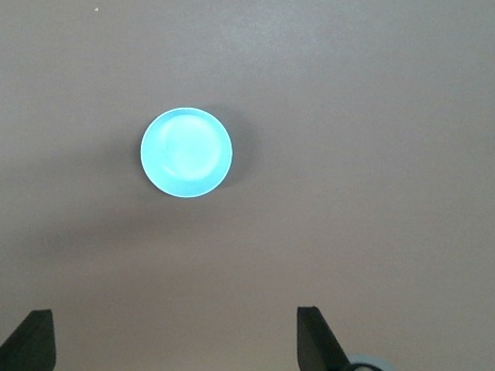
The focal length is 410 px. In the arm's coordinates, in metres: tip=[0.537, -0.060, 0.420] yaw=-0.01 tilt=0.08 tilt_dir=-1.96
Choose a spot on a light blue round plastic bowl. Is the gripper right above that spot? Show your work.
Light blue round plastic bowl: pixel (185, 144)
Where the gripper would land: (201, 149)
Error right in the image ~ -0.023 m
Error up in the image ~ 0.008 m
Image right, in the arm's axes = (cos(yaw), sin(yaw)) = (cos(-0.01), sin(-0.01)) = (1.000, -0.010)
Image up, in the arm's axes = (-sin(yaw), cos(yaw)) = (0.010, 1.000)
Move = error right * image right + error up * image up = -0.023 * (1.000, -0.010) + 0.008 * (0.010, 1.000) = (-0.023, 0.008) m
Target = tip + move = (0.537, -0.060) + (-0.023, 0.008) = (0.514, -0.052) m
Length of the move = sqrt((-0.023)**2 + 0.008**2) = 0.024 m
Lined up (within 0.02 m)? 0.024 >= 0.02, so no
